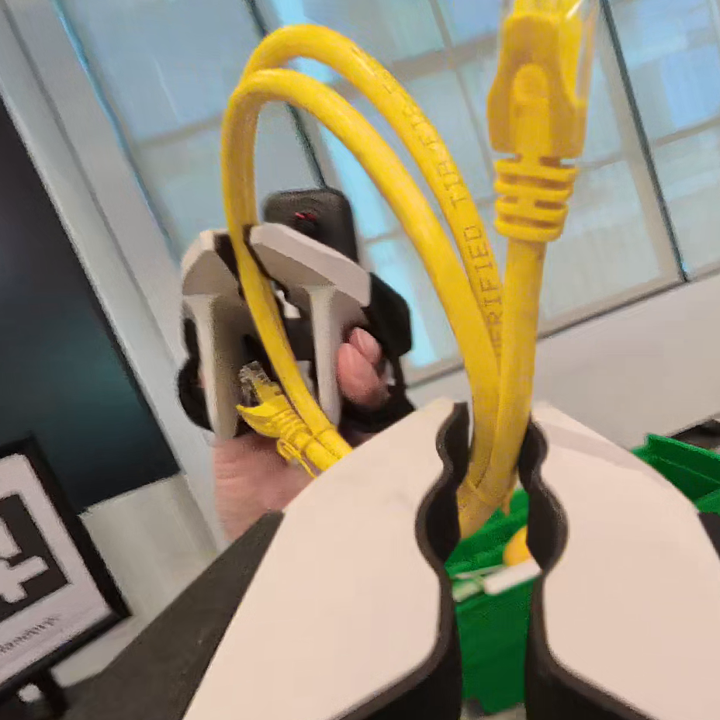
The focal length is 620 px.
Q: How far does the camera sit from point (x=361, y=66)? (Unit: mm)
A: 129 mm
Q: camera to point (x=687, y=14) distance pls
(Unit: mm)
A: 3002 mm
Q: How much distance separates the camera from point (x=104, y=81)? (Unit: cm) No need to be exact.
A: 308 cm
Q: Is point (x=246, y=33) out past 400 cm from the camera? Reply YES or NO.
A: NO
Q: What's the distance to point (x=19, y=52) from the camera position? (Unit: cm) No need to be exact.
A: 296 cm
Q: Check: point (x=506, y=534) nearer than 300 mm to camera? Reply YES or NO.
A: NO
